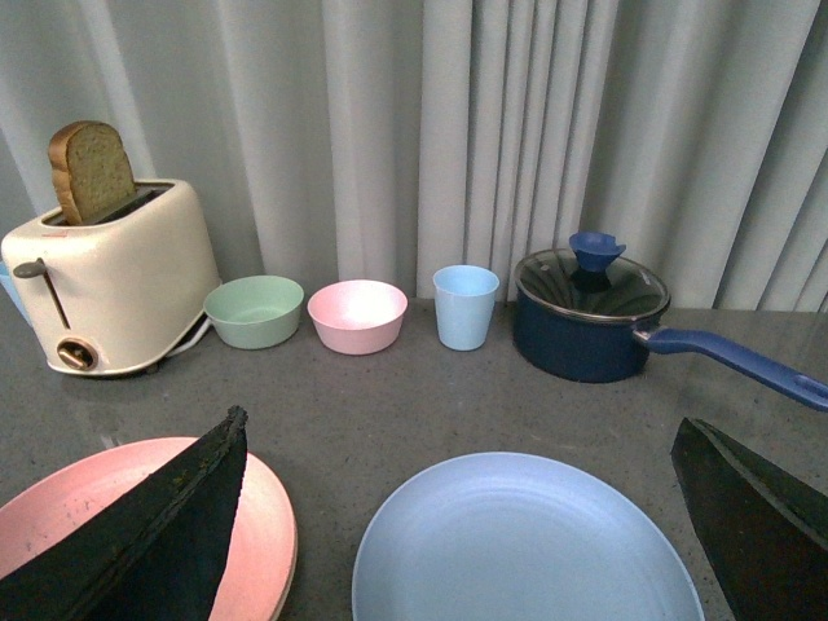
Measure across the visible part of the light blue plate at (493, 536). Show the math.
Real size: about 21.2 cm
Edges: (364, 536), (664, 536)
Size in the image = 664 - 364 = 300 px
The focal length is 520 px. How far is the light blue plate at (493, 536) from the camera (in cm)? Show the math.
Distance = focal length * real size / size in the image = 520 * 21.2 / 300 = 36.7 cm
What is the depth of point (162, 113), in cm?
60.6
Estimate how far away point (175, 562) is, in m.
0.08
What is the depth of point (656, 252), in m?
0.68
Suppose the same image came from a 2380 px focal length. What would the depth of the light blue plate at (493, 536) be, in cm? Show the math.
Distance = focal length * real size / size in the image = 2380 * 21.2 / 300 = 168.2 cm
